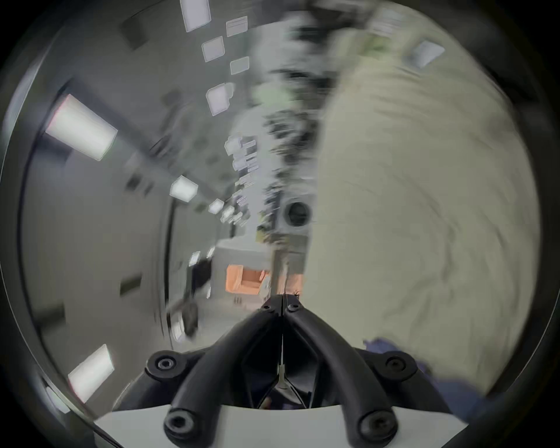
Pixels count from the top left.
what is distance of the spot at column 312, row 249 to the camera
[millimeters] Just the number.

999

